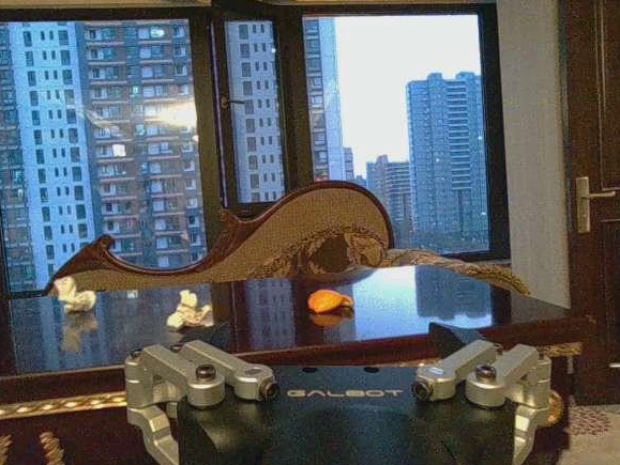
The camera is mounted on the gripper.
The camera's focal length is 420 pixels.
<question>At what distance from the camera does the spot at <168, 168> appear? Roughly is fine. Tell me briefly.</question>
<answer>Around 2.4 meters.</answer>
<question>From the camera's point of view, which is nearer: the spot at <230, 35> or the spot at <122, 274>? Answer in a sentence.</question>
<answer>I'd say the spot at <122, 274>.</answer>
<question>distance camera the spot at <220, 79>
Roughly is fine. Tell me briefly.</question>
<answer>2.3 meters, roughly.</answer>
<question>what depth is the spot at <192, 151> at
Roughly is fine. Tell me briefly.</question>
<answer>Looks like 2.4 meters.</answer>
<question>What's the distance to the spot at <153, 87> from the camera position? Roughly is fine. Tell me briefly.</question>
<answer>About 2.3 meters.</answer>
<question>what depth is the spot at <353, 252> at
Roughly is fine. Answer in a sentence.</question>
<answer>The depth is 1.6 meters.</answer>
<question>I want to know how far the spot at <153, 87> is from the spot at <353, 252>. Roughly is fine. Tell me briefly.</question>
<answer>Roughly 1.6 meters.</answer>
